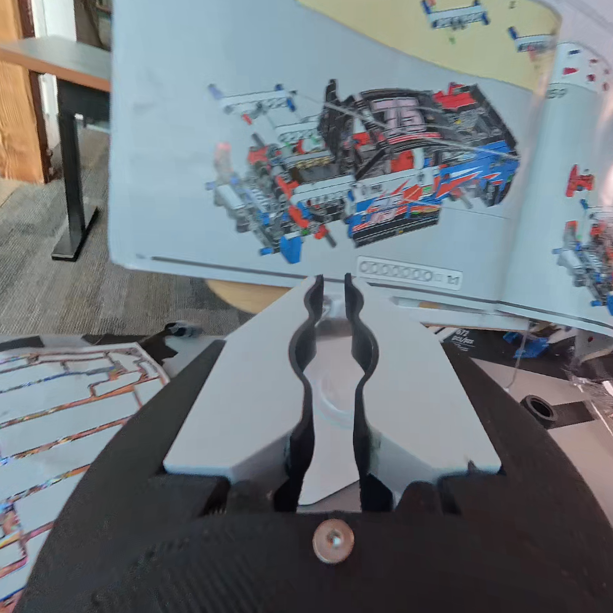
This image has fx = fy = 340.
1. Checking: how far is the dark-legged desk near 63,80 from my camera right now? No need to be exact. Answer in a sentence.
The depth of the dark-legged desk near 63,80 is 118 centimeters.
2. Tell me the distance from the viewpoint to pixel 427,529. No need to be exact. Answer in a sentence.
The distance between the lens and pixel 427,529 is 5 centimeters.
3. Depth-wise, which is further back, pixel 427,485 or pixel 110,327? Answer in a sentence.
Comparing pixel 427,485 with pixel 110,327, the object at greater depth is pixel 110,327.
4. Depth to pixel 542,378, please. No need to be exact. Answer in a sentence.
Pixel 542,378 is at a depth of 51 centimeters.
